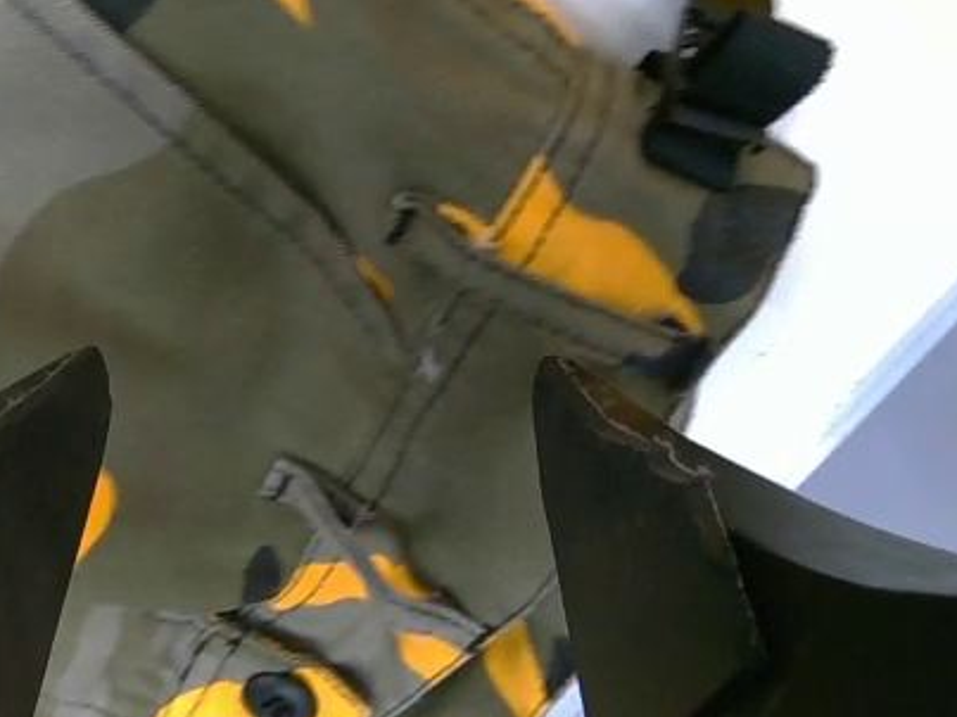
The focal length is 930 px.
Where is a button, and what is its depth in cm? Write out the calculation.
Location: (274, 701)
Edges: (245, 701), (314, 701)
Size in pixels = 314 - 245 = 69 px
True size ≈ 1.7 cm
Depth = focal length · true size / size in pixels = 930 · 1.7 / 69 = 22.9 cm
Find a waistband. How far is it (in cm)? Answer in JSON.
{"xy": [547, 226], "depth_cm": 15.7}
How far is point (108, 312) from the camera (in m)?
0.17
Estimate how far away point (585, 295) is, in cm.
16.1
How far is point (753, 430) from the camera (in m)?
0.20
